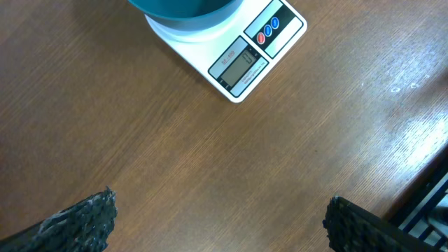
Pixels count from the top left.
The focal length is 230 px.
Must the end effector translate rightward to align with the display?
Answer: yes
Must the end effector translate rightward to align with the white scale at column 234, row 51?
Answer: yes
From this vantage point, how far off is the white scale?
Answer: 30.9cm
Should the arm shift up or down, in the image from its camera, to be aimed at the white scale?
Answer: up
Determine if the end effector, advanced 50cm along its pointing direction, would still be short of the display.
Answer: no
